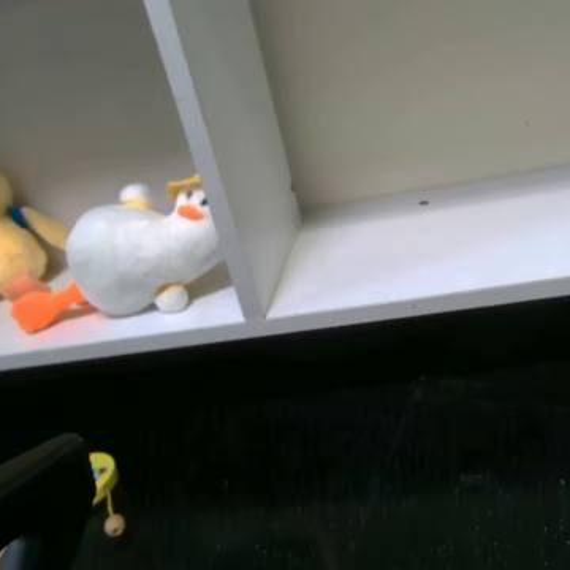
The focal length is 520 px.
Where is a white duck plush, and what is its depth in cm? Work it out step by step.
Position in the image: (140, 250)
Endpoints: (105, 206), (120, 315)
Apparent span = √((120 − 105)² + (315 − 206)²) = 110 px
Real span ≈ 7.6 cm
Depth = focal length × real span / apparent span = 520 × 7.6 / 110 = 35.9 cm
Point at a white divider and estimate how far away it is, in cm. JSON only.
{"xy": [206, 37], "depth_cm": 29.6}
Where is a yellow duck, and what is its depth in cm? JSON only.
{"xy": [2, 255], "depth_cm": 43.0}
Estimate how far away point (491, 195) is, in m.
0.439
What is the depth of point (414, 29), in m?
0.425
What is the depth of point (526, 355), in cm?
38.1
